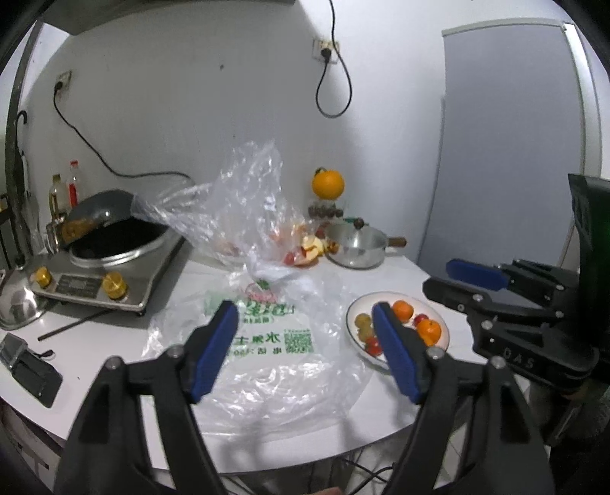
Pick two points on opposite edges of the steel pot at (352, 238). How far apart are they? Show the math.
Physical size ≈ 16.1 cm
Opposite edges: (324, 230), (384, 256)
Size in pixels = √((384 - 324)² + (256 - 230)²) = 65 px
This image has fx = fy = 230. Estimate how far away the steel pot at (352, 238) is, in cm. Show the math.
Depth = focal length × physical size / size in pixels = 230 × 16.1 / 65 = 57.0 cm
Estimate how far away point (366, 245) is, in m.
0.599
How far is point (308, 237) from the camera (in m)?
0.623
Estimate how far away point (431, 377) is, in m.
0.062
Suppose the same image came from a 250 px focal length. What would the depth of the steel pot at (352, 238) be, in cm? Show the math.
Depth = focal length × physical size / size in pixels = 250 × 16.1 / 65 = 61.9 cm
